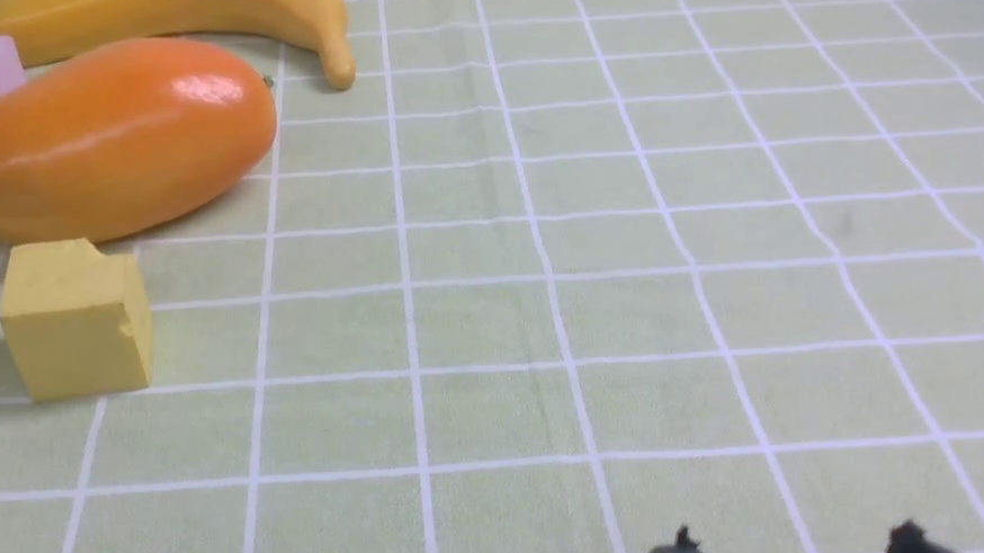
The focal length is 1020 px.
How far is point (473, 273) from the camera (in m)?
0.35
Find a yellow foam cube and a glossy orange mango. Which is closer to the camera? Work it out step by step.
Yellow foam cube: pixel (77, 323), depth ≈ 29.7 cm
Glossy orange mango: pixel (126, 137), depth ≈ 35.0 cm
Comparison: 29.7 < 35.0
Closer: yellow foam cube
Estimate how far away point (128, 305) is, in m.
0.30
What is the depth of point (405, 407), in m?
0.31
